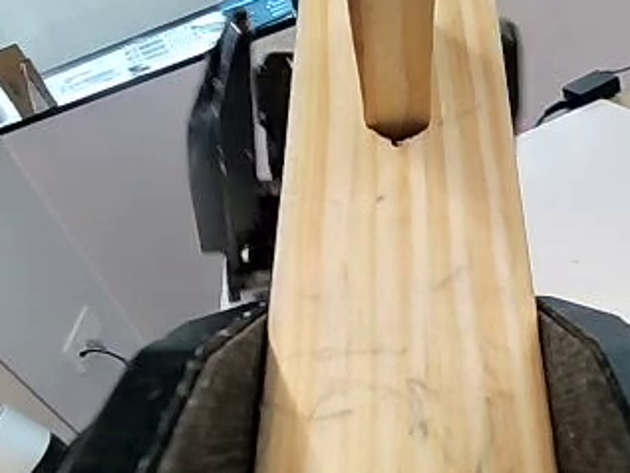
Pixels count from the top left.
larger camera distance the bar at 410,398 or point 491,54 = Point 491,54.
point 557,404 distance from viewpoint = 7.7 cm.
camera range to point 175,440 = 6.3 cm.
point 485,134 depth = 10.2 cm.
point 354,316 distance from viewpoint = 8.8 cm.
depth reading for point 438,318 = 8.4 cm.
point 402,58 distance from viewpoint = 9.5 cm.
